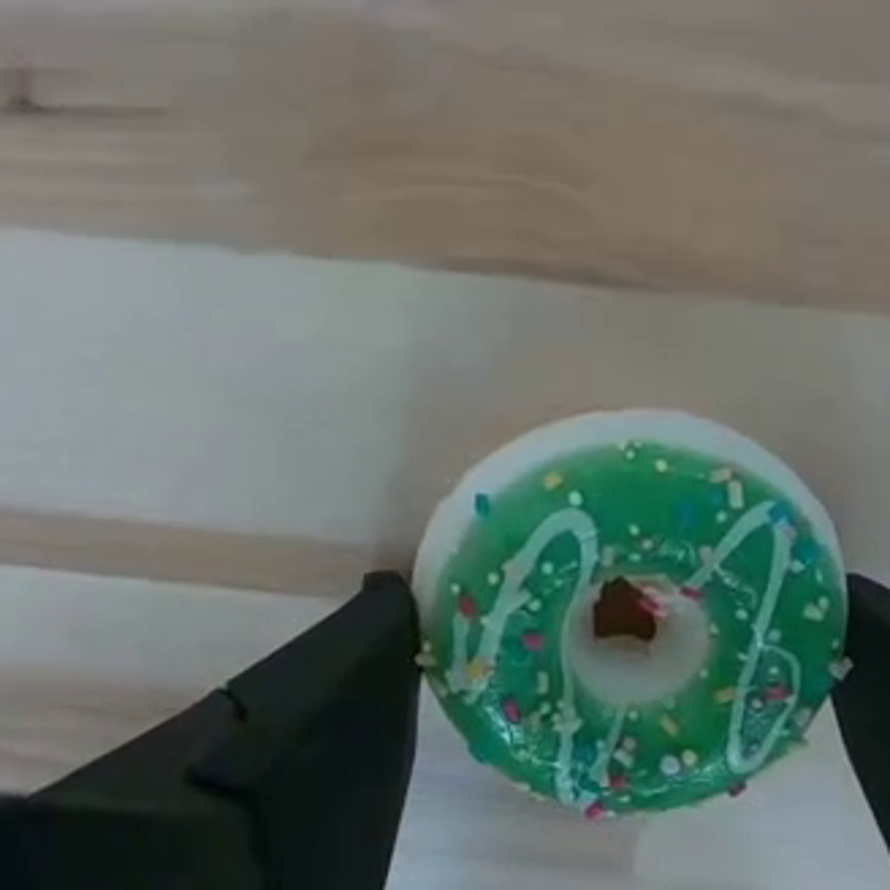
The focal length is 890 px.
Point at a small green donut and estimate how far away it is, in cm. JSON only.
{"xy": [636, 695], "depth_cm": 9.1}
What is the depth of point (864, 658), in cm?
9.3
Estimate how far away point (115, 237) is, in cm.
9.5
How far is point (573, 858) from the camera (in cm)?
12.6
